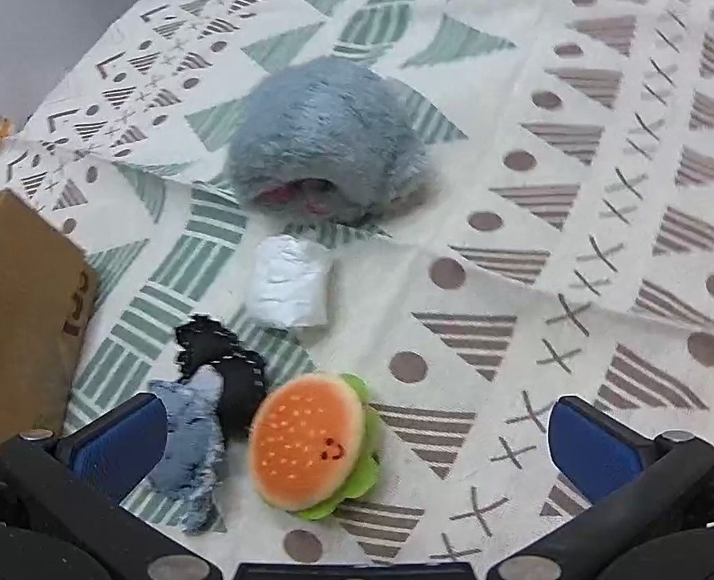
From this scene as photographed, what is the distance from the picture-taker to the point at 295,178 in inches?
10.86

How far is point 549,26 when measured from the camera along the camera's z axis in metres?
0.345

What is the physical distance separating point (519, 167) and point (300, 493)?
0.199 m

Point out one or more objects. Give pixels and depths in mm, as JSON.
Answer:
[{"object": "grey plush", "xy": [325, 145], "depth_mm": 262}, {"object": "squishy burger", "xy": [315, 438], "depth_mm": 229}]

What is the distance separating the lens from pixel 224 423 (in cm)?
26.2

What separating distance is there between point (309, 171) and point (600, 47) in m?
0.203

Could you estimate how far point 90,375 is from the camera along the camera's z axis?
33.6 cm

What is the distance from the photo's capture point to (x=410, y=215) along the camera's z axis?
0.306 metres

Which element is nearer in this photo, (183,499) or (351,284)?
(183,499)

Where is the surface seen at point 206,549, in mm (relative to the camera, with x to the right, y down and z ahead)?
(-67, 118, 247)

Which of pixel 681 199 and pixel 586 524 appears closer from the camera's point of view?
pixel 586 524

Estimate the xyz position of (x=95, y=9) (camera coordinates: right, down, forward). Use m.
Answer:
(-0.733, -0.774, 1.423)

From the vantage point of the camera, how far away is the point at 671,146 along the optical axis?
0.279 m

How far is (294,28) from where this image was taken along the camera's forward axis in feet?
1.548

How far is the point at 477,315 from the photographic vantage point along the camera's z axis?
10.30 inches

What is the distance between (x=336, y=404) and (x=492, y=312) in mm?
80

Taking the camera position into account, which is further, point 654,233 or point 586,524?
point 654,233

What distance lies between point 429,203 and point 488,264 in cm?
5.3
